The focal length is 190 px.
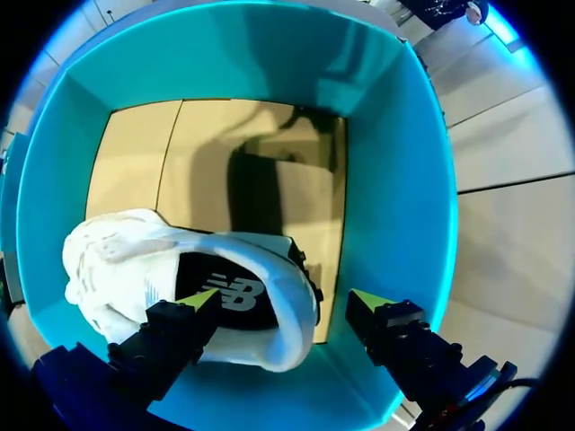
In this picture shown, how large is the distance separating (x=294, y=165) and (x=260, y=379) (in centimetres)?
21.5

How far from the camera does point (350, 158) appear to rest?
0.200m

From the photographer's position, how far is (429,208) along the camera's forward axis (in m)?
0.086

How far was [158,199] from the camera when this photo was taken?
0.179m

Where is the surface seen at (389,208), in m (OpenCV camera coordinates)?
(0.077, -0.008, 0.126)

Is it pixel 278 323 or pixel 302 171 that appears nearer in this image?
pixel 278 323

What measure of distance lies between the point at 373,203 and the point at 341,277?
0.289 feet

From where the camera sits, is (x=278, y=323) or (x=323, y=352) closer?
(x=278, y=323)

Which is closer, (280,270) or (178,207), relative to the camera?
(280,270)

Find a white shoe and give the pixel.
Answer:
[117, 260]

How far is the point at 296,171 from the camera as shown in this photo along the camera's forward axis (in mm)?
200

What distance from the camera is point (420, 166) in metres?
0.094

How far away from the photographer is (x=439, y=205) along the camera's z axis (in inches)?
3.05

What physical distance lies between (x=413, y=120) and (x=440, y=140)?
1.22 inches

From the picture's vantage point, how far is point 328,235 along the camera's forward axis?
0.659 ft

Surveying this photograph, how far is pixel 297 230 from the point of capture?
197mm

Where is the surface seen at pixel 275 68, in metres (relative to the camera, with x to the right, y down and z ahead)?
(-0.010, -0.149, 0.144)

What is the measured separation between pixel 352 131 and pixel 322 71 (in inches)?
3.15
